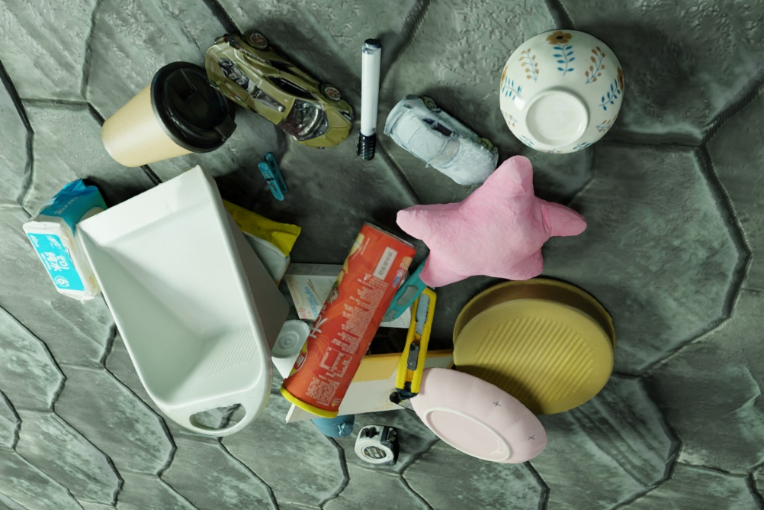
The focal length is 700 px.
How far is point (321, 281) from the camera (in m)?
0.870
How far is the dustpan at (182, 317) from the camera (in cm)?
79.0
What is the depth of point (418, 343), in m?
0.850
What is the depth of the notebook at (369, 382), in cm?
92.0
